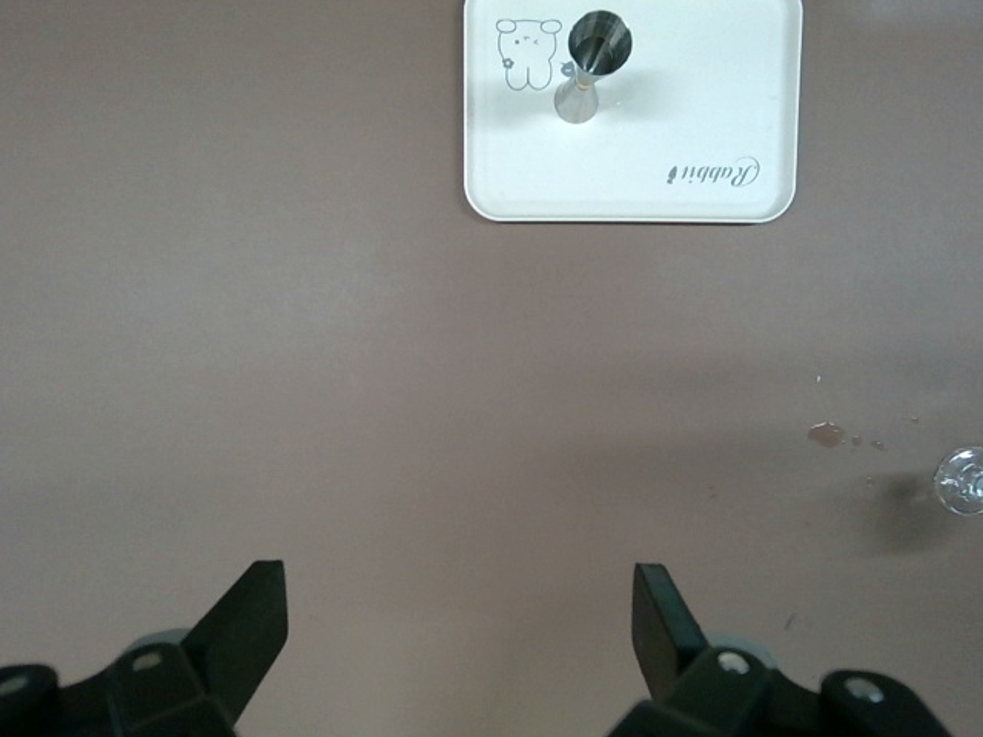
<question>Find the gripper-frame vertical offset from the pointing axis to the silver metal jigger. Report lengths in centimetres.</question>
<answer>Target offset 28.2 centimeters up.</answer>
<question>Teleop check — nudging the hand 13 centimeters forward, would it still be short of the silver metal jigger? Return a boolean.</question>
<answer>true</answer>
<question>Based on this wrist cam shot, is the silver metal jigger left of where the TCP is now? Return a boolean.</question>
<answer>false</answer>
